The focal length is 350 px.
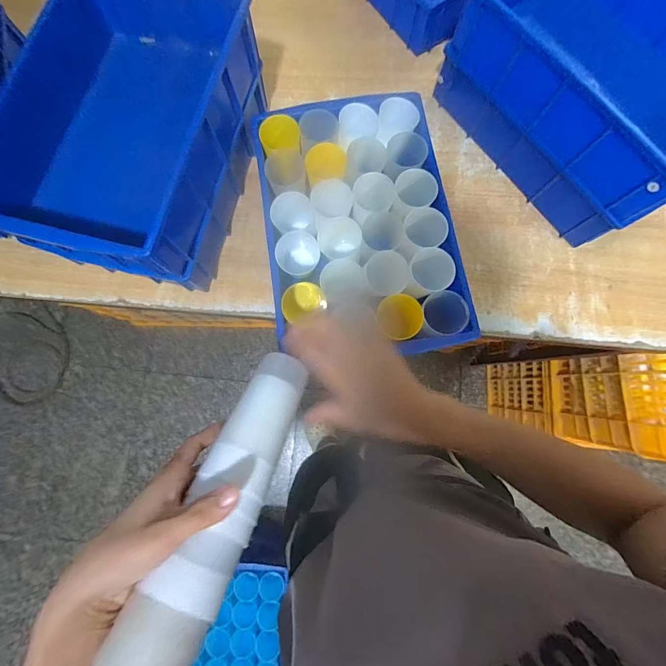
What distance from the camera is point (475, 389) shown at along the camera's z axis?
4.437ft

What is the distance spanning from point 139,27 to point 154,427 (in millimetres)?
1164

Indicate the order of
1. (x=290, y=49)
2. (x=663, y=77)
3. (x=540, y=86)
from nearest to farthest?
(x=540, y=86) → (x=663, y=77) → (x=290, y=49)

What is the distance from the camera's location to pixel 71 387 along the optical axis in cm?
132.2

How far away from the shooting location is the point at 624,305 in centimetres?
61.5

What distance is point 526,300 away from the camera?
0.607 m

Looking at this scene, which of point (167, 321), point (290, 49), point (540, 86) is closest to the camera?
point (540, 86)

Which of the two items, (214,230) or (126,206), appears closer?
(214,230)

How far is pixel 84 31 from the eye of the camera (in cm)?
53.0

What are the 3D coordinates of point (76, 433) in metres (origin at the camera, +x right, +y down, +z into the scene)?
(-0.964, 0.370, 1.311)

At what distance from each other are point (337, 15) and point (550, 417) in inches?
43.87

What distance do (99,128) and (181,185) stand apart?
1.067 feet

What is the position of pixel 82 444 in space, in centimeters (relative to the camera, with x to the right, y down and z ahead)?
(-94.1, 40.9, 131.4)

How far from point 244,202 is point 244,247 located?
0.090m

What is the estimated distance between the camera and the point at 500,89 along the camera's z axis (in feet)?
1.770

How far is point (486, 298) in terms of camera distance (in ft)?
1.985

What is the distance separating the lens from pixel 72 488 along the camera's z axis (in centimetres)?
130.3

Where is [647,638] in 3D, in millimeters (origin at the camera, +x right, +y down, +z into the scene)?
(143, 139, 179)

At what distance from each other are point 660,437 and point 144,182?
1.096 metres

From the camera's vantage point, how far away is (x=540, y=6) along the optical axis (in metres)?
0.570

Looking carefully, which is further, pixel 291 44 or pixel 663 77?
pixel 291 44

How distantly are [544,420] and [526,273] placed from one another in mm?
578

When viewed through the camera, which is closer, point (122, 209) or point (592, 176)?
point (592, 176)
